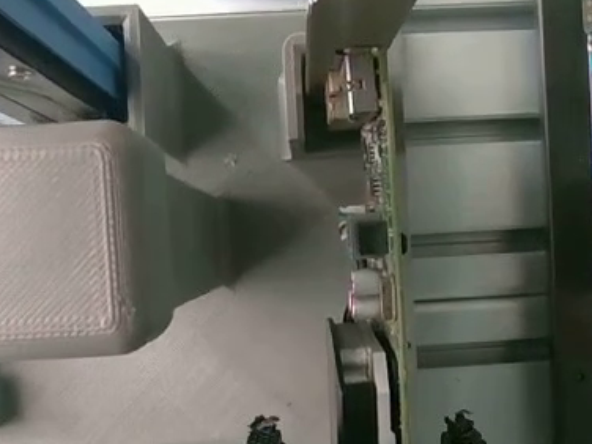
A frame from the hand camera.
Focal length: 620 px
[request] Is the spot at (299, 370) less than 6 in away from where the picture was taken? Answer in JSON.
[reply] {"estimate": false}
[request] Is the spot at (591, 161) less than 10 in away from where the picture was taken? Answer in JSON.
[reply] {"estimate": true}
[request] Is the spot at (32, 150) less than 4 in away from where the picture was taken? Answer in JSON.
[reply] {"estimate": true}
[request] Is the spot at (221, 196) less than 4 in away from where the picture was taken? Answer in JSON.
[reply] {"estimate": false}
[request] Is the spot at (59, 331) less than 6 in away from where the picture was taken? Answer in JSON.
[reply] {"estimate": true}
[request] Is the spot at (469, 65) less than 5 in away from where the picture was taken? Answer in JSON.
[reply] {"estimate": false}
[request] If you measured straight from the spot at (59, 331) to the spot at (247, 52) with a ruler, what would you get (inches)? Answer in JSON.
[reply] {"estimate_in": 6.4}
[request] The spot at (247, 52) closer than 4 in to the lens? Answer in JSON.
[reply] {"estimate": false}
